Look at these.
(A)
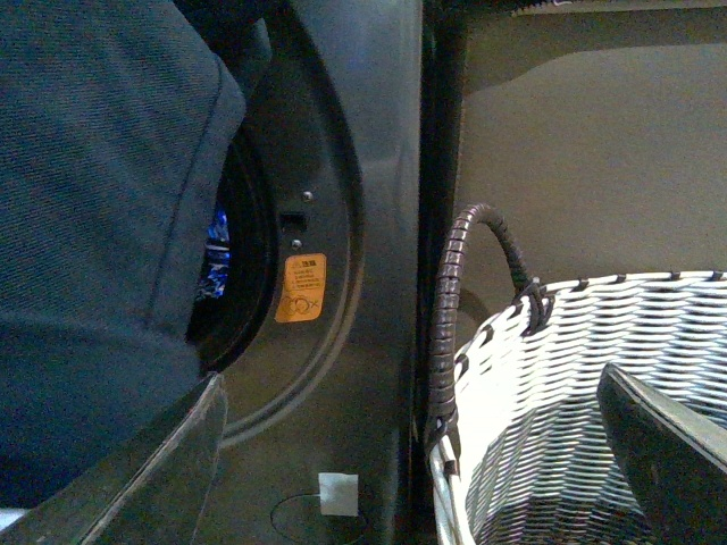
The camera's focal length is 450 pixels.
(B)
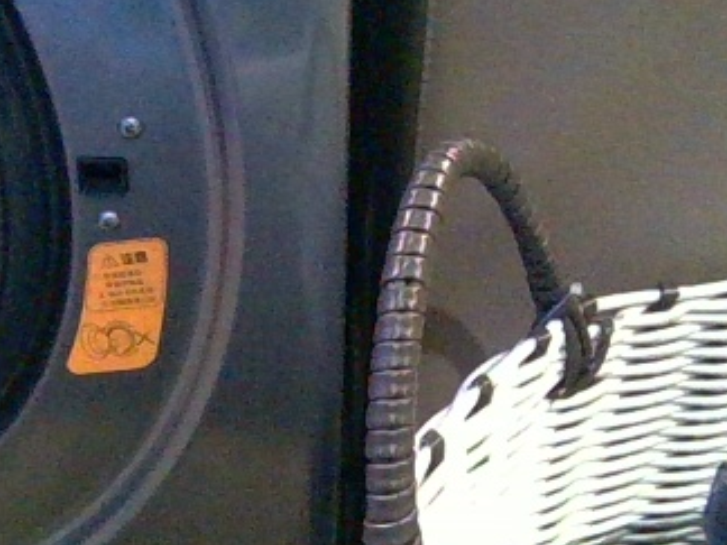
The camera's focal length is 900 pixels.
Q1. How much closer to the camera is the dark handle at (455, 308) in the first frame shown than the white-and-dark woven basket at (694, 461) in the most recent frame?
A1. 17.8 centimetres

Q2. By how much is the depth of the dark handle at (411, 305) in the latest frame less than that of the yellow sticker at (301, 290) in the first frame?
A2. 15.0 centimetres

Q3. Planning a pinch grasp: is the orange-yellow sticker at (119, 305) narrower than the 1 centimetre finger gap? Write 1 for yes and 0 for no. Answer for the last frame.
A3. 0

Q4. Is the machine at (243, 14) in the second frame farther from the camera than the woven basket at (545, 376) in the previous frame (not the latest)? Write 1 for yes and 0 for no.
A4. 0

